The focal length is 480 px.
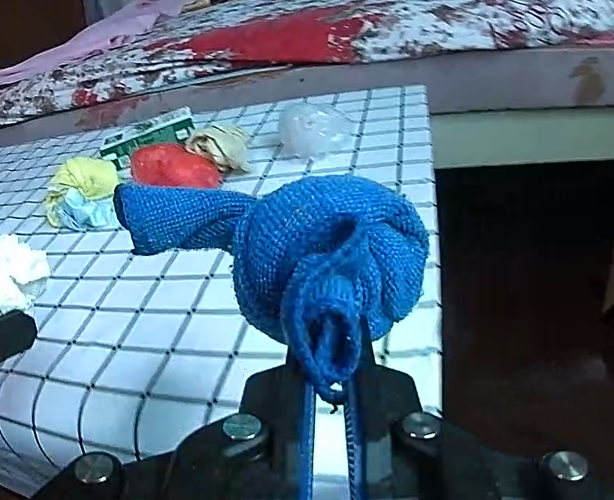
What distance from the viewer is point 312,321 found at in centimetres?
9.5

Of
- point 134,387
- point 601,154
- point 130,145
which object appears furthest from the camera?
point 601,154

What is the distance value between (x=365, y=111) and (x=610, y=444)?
1.967 ft

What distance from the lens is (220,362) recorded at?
0.933ft

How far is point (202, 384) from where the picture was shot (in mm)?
272

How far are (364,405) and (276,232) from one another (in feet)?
0.153

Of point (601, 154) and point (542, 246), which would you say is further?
point (542, 246)

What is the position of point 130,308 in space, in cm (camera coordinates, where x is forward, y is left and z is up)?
(34.9, 13.5, -4.6)

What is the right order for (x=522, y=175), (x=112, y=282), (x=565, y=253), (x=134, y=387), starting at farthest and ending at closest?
(x=522, y=175), (x=565, y=253), (x=112, y=282), (x=134, y=387)

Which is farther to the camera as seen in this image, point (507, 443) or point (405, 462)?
point (507, 443)

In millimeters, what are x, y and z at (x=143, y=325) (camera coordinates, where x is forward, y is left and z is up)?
(329, 117, -56)

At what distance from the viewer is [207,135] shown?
463 mm

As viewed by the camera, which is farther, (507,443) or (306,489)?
(507,443)

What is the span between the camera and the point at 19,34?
224.9 cm

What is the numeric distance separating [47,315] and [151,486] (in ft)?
1.139

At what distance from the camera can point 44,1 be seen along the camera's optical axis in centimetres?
208.8

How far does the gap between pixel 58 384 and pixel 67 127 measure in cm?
71.1

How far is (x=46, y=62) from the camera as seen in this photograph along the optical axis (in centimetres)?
106.4

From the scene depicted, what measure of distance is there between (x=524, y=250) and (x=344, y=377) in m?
0.974

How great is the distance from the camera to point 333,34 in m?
0.689

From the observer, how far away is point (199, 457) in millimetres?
75

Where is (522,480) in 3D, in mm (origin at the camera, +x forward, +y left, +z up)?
(72, -37, -41)

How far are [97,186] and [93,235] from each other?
8.3 centimetres
